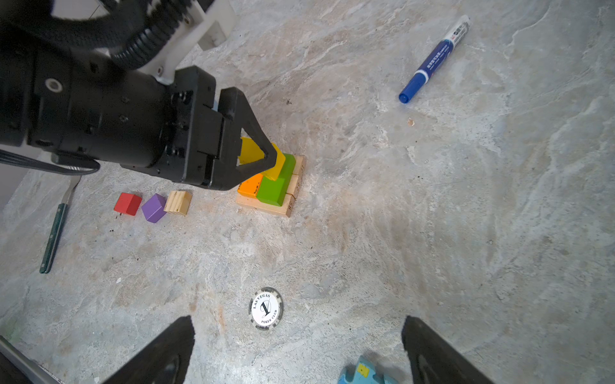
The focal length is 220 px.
Operator: Estimate the distance from the camera to the red cube located at (129,202). Tell me briefly.
Robot: The depth is 34.0 cm.
Operator: For the blue marker pen, give the up-or-down offset from the gripper's boresight in the wrist image. Tell me briefly.
Robot: Target offset 12.4 cm up.
Operator: Please find the distance between the poker chip and the gripper's fingertips. Tell me briefly.
Robot: 15.6 cm away.
Operator: From the wrist camera view, how far is the green block from the fingertips? Tell me briefly.
Robot: The green block is 17.7 cm away.
Operator: Do I correct left or right to get aligned with the blue marker pen? Tell me briefly.
Robot: Right, no doubt.
Operator: Would the blue marker pen remain out ahead of the end effector after it moves 11 cm forward? Answer yes or no.
Robot: Yes.
Operator: how far from the purple cube located at (152,208) are the gripper tips right now
Tell me briefly.
Robot: Close to 31.3 cm.
